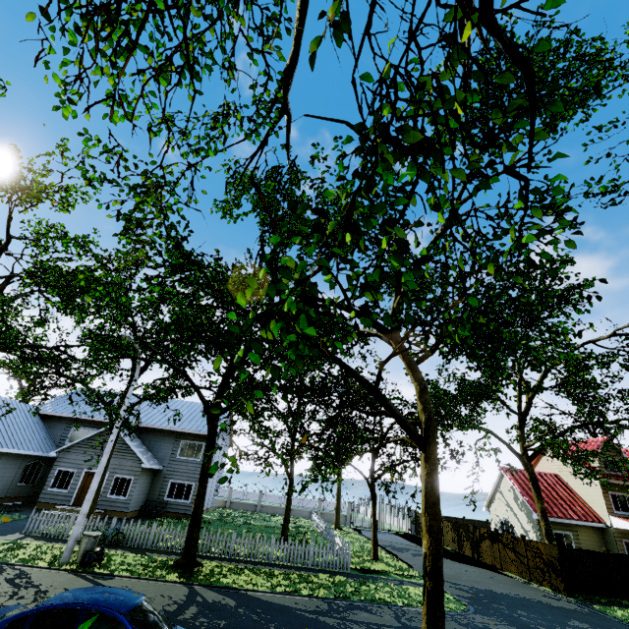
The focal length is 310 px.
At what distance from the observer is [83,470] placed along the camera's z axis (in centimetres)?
2234

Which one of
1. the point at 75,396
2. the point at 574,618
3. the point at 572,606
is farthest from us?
the point at 75,396

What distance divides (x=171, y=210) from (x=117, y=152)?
0.99 m

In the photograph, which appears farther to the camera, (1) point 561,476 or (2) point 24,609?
(1) point 561,476

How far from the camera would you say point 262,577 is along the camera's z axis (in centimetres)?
1334

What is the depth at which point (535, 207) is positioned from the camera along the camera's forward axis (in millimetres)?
2602

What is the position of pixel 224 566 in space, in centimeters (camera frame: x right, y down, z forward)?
(-401, 1123, 1401)

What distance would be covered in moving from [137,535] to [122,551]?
2.97 meters

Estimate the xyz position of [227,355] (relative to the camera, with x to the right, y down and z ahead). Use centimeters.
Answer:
(-88, 41, 318)

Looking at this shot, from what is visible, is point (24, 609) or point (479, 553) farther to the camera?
point (479, 553)

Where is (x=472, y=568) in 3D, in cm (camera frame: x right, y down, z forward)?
(1049, 1690, 2092)

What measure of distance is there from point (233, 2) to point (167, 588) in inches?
624

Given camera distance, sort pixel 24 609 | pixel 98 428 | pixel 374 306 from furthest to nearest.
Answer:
pixel 98 428 > pixel 374 306 > pixel 24 609

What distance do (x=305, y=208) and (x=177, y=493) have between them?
29370mm

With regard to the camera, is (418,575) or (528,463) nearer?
(418,575)

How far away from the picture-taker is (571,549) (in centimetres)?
1756

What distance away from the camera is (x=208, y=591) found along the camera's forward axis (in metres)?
11.3

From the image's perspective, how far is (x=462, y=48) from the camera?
2.02 metres

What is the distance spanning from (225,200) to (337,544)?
20.8 m

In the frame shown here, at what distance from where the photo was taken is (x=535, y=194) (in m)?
2.47

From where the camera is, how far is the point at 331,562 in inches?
625

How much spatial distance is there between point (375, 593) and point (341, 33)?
17.4m

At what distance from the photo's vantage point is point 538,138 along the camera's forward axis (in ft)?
8.08
